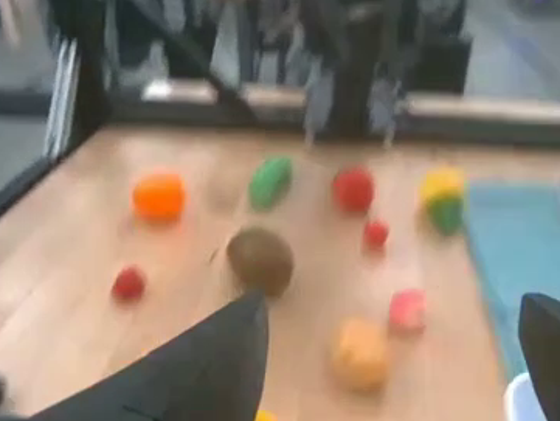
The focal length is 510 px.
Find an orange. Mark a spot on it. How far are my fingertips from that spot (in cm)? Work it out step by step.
Where the fingertips would meet: pixel (386, 324), depth ≈ 10.9 cm
Orange: pixel (159, 190), depth ≈ 50.2 cm
Forward = object depth − fingertip depth = 50.2 − 10.9 = 39.3 cm
Right of the fingertips ≈ -18.9 cm
Down from the fingertips ≈ -6.7 cm
Straight-line distance = √(forward² + right² + down²) = √(39.3² + (-18.9)² + (-6.7)²) = 44.1 cm
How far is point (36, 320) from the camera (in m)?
0.39
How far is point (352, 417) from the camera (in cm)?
33.6
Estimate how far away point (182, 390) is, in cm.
7.0
